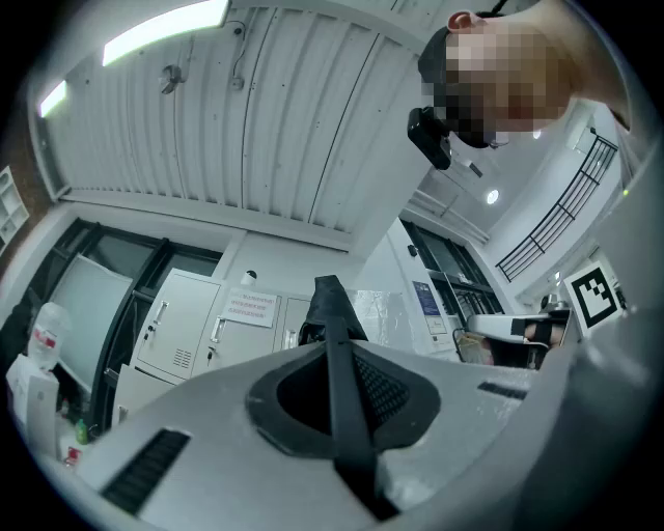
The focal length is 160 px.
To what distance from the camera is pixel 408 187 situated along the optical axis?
1100mm

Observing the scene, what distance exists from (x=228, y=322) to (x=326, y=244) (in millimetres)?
1210

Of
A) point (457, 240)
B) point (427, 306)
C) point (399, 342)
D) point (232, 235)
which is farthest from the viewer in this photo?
point (457, 240)

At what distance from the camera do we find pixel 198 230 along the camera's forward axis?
127.9cm

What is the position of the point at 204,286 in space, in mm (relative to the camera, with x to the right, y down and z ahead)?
(-576, 99, 588)

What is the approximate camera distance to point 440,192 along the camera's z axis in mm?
3310

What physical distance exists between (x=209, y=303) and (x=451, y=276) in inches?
137.12

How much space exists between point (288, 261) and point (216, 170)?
1.108m

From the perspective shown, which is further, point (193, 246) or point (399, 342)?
point (193, 246)

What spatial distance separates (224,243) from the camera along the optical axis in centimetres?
140.9

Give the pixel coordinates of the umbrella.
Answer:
(329, 311)

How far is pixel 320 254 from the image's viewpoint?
61.51 inches

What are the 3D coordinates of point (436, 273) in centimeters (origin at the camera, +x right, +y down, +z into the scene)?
(182.2, 14.8, 247.0)

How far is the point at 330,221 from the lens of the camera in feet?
5.395

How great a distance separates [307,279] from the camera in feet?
4.367

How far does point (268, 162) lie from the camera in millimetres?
1140

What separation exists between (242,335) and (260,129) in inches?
55.43

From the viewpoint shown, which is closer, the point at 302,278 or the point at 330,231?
the point at 302,278
